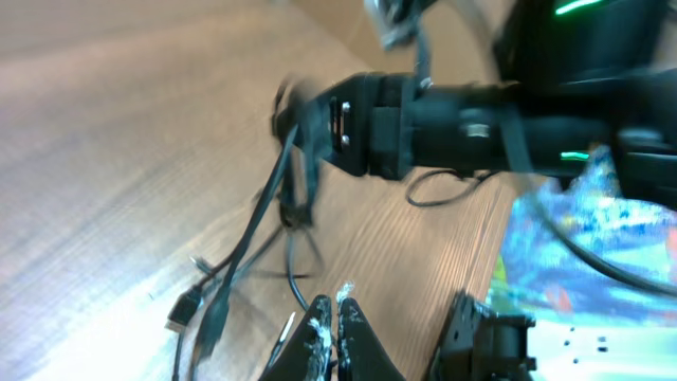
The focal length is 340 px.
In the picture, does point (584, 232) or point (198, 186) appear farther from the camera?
point (584, 232)

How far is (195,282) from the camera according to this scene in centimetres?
42.6

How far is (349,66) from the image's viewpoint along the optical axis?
0.86 metres

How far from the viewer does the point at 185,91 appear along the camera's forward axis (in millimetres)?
584

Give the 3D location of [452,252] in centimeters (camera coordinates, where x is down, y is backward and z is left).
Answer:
(11.7, -65.4, -21.4)

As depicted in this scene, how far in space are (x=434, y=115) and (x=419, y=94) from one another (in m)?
0.02

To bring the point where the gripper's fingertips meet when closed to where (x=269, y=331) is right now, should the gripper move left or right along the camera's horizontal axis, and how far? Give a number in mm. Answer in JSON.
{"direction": "left", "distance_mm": 88}

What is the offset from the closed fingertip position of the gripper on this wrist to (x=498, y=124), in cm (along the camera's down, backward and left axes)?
(-7.4, -11.1, -9.7)

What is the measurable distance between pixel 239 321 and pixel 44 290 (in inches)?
8.07

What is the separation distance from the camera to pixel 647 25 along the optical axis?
6.36 inches

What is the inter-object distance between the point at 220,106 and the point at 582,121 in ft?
1.79

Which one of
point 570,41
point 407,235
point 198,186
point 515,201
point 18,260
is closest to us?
point 570,41

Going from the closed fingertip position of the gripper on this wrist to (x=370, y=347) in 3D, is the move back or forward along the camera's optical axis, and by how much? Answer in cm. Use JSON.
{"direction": "back", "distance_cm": 3.1}

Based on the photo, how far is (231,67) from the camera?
2.191 ft

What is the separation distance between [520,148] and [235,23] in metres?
0.72

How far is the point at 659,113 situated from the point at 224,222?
0.46 metres

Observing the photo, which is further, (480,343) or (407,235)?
(407,235)

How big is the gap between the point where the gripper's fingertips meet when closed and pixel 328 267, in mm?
433

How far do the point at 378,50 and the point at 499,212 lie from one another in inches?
19.40

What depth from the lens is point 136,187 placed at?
0.46m

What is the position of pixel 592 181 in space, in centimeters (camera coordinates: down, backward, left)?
(-2.2, -78.5, -58.4)

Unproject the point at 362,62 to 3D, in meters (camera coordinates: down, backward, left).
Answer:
(-0.333, -0.895, -0.059)

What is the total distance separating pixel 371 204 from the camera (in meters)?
0.63

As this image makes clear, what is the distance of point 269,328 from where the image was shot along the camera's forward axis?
17.12 inches

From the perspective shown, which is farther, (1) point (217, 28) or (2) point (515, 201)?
(2) point (515, 201)

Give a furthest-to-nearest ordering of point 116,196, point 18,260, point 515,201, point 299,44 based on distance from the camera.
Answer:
1. point 515,201
2. point 299,44
3. point 116,196
4. point 18,260

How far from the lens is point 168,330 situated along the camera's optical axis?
386 mm
